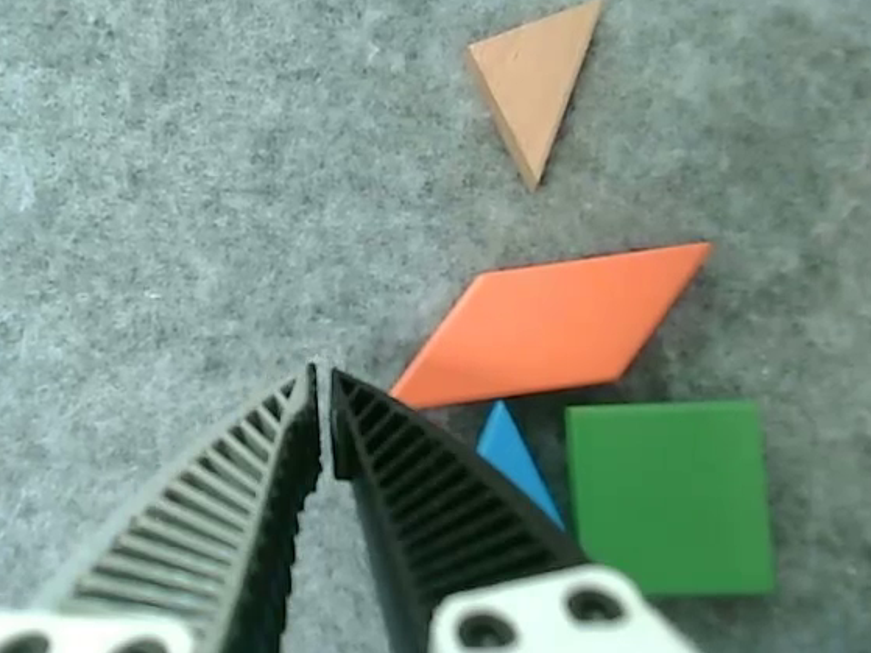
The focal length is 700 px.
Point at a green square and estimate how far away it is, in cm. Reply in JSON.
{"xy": [669, 491], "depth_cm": 13.4}
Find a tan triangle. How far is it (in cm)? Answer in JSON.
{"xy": [533, 77], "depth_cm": 15.8}
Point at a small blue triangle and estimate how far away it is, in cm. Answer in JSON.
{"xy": [513, 458], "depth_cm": 13.4}
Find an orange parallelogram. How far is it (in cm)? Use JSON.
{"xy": [555, 326], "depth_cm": 13.7}
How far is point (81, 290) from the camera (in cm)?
15.8
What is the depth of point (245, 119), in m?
0.162
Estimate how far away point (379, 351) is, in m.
0.150
